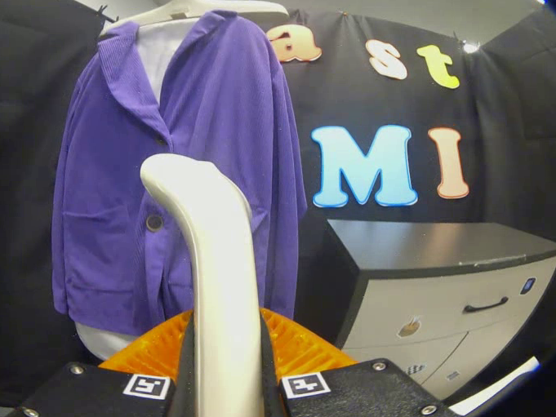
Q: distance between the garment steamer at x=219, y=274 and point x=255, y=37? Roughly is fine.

387 millimeters

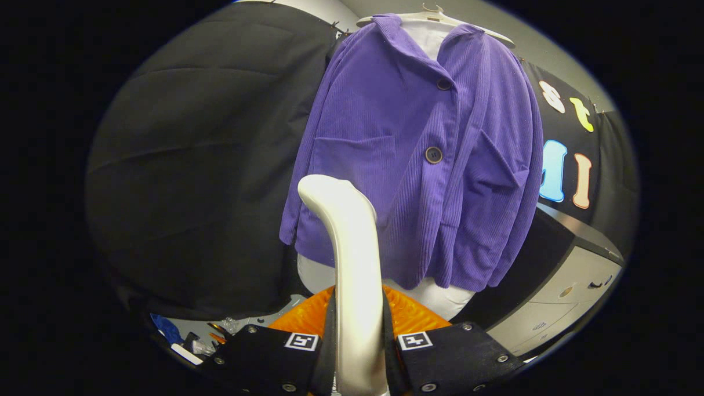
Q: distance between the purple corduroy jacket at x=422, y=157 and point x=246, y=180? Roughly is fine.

718 millimeters

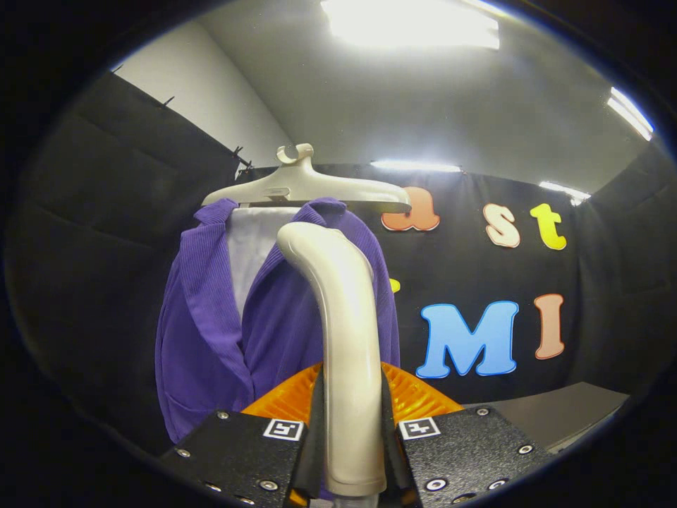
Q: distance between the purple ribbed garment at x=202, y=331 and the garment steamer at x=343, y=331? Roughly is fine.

201 millimeters

